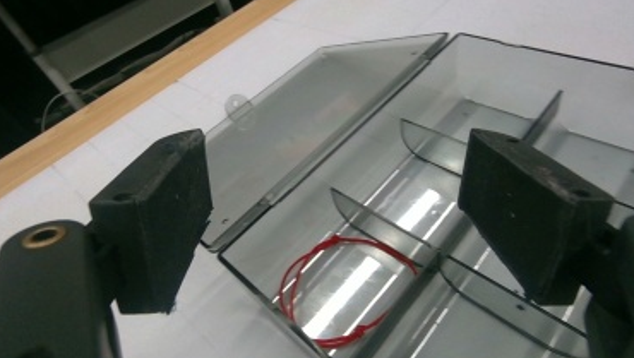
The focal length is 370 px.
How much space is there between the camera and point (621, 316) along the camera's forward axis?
0.207 feet

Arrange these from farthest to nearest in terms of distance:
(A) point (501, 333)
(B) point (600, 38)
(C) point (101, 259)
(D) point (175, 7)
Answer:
(D) point (175, 7), (B) point (600, 38), (A) point (501, 333), (C) point (101, 259)

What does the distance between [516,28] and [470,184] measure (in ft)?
0.788

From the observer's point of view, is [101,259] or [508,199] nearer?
[101,259]

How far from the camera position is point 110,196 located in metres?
0.072

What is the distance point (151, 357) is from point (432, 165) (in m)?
0.173

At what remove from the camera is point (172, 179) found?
0.085 meters

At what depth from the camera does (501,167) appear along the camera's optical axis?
0.302ft

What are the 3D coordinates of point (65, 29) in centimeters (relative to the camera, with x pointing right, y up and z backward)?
(-90.7, 53.9, -133.5)

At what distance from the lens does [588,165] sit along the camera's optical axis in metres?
0.190

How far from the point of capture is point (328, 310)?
167mm

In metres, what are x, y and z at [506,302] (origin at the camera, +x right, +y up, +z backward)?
(0.072, -0.047, -0.140)

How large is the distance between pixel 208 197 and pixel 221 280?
3.82 inches

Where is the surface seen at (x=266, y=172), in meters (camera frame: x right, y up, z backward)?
(-0.032, 0.004, -0.236)

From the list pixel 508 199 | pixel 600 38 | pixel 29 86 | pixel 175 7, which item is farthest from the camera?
pixel 175 7

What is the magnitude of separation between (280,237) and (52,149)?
28.4 centimetres

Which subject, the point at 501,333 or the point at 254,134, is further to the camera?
the point at 254,134

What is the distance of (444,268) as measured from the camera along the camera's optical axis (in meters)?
0.155

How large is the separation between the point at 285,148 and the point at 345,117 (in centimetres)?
4.7

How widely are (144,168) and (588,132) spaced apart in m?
0.220

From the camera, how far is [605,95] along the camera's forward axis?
17.9cm

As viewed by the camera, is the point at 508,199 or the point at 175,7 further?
the point at 175,7

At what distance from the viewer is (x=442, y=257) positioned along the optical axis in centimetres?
14.9
